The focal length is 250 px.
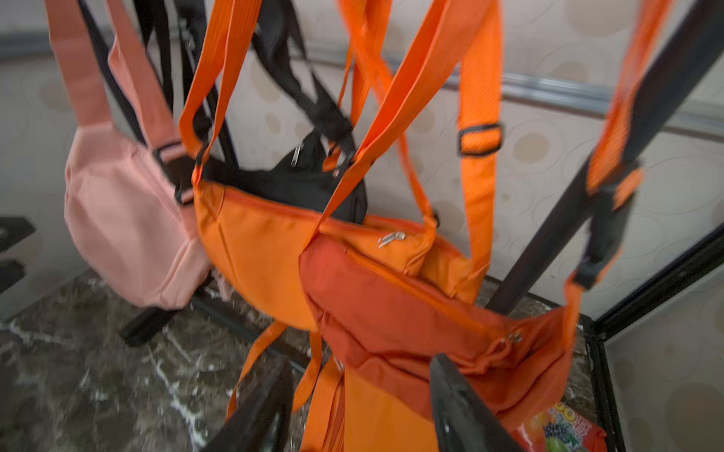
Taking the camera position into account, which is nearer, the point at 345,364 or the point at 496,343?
the point at 496,343

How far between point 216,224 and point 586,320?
2.699ft

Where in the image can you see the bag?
(411, 313)

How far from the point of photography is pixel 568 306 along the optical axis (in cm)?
16.9

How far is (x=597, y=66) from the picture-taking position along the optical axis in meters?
0.390

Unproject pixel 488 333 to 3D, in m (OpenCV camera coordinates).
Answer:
(0.123, 0.099, 0.245)

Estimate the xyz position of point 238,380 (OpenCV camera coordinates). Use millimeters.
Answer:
(-225, 269, 465)

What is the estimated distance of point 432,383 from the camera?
3.65 inches

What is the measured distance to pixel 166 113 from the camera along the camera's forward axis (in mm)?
267

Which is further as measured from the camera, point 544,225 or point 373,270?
point 373,270

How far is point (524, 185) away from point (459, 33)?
497mm

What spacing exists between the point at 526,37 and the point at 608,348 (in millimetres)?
672

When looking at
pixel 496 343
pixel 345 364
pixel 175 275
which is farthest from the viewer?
pixel 175 275

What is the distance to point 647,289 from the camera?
0.518m

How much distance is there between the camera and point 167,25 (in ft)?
0.799

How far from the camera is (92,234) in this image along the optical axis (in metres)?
0.352

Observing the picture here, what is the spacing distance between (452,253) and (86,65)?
483mm

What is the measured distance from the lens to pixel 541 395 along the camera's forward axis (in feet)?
0.617
